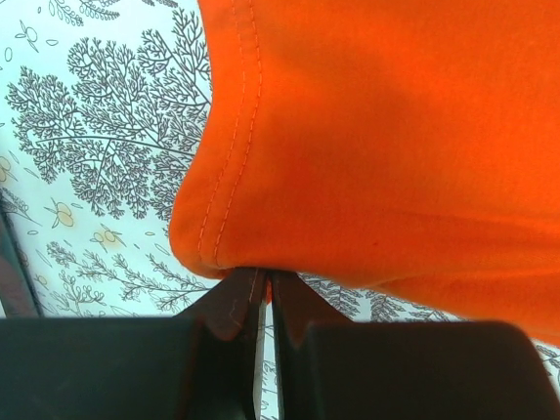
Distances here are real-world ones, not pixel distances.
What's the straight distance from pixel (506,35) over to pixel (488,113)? I'd say 0.8 inches.
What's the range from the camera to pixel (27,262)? 9.5 inches, roughly.
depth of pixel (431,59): 4.1 inches from the camera.
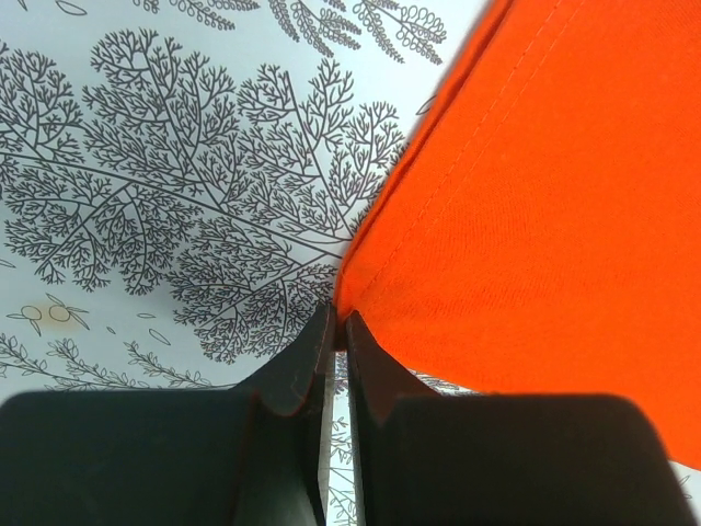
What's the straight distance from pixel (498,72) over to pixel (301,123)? I'd say 2.1 inches.
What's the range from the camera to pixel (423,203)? 5.2 inches, roughly.
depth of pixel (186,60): 4.3 inches from the camera.
